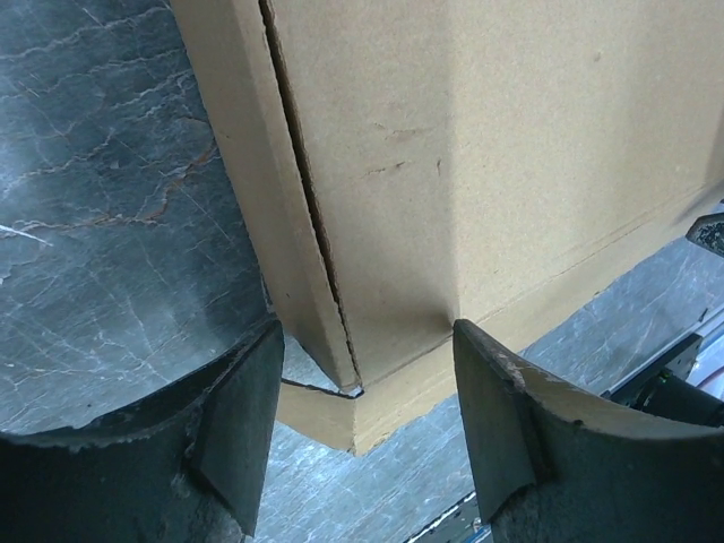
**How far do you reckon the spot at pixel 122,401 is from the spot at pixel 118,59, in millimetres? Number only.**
117

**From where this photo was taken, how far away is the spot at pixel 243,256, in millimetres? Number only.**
167

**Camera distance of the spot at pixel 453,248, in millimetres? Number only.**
137

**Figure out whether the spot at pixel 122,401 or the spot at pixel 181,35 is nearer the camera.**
spot at pixel 181,35

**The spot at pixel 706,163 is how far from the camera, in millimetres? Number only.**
210

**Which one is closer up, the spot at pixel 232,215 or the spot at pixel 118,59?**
spot at pixel 118,59

